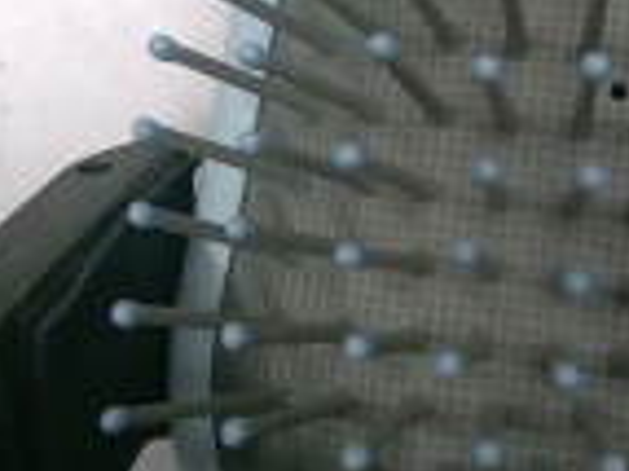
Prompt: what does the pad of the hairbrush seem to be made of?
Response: a woven, fabric-like material

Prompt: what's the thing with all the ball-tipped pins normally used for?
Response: it's normally used for brushing and detangling hair.

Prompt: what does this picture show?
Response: a close-up of a hairbrush with ball-tipped bristles on a grey-brown pad, with a dark gripper-like part at the left and a pale surface behind it.

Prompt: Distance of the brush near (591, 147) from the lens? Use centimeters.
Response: The distance between the lens and the brush near (591, 147) is 7.4 centimetres.

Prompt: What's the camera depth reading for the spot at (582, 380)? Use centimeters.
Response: The scene depth at the spot at (582, 380) is 7.3 centimetres.

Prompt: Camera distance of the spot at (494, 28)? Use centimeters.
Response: Seen from the camera, the spot at (494, 28) lies at a depth of 7.6 centimetres.

